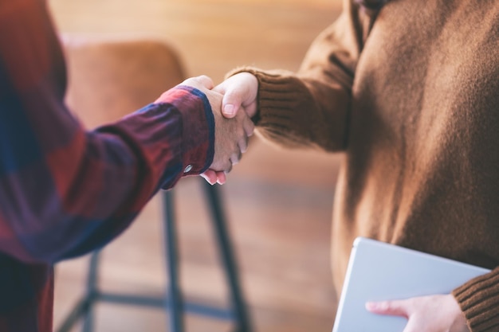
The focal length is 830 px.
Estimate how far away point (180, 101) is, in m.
0.88
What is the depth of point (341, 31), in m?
1.13
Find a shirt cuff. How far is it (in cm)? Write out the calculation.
Position in the image: (194, 128)
Endpoints: (188, 86), (201, 173)
Size in pixels = sqrt((201 - 188)^2 + (173 - 86)^2) = 88 px
Real size: about 9.5 cm
Depth = focal length * real size / size in pixels = 830 * 9.5 / 88 = 89.6 cm
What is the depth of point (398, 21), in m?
1.01
